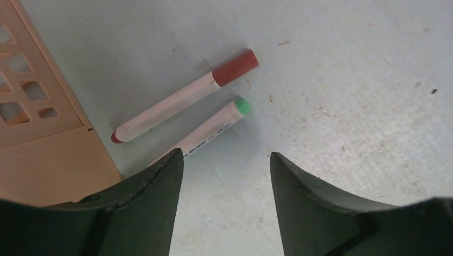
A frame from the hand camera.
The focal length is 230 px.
Is the green-ended marker at column 236, row 109 beyond a 50 mm straight-line reach from the fingertips of the gripper?
No
Hey, if the robot just pushed the gripper straight forward, would it end up more than 10 mm off from the red-brown marker at column 219, row 77?
Yes
